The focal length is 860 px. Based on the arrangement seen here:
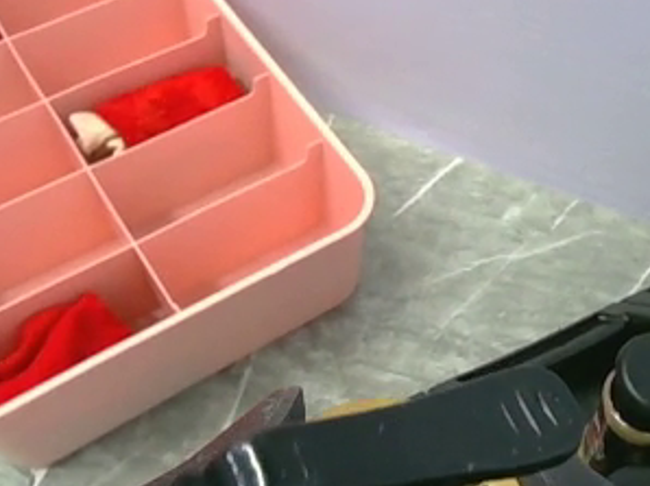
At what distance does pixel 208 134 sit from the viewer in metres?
0.512

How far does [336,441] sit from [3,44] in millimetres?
518

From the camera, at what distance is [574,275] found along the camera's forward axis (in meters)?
0.510

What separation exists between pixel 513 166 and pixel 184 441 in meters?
0.268

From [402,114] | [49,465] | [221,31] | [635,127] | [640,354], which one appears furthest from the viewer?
[402,114]

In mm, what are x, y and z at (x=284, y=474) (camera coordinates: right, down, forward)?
(-4, 21, 79)

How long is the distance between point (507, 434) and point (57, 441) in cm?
39.7

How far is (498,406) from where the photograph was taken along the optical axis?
0.269ft

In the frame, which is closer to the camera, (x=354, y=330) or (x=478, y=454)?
(x=478, y=454)

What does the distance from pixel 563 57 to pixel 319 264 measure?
0.185 meters

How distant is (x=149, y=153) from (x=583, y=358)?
264 mm

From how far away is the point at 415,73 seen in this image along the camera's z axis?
0.549 meters

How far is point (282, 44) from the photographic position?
23.36 inches

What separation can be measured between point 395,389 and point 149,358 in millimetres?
137

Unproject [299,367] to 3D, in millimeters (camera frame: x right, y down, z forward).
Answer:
(-13, 70, 485)

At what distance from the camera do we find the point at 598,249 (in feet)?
1.706

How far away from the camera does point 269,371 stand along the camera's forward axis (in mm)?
485

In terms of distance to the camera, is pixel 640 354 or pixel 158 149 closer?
pixel 640 354

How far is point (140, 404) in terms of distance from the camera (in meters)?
0.458

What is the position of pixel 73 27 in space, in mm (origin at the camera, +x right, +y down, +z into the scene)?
(-154, -132, 561)

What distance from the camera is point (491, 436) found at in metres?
0.080

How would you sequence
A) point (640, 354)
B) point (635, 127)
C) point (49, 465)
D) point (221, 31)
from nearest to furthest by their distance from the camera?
1. point (640, 354)
2. point (49, 465)
3. point (635, 127)
4. point (221, 31)

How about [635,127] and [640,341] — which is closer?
[640,341]
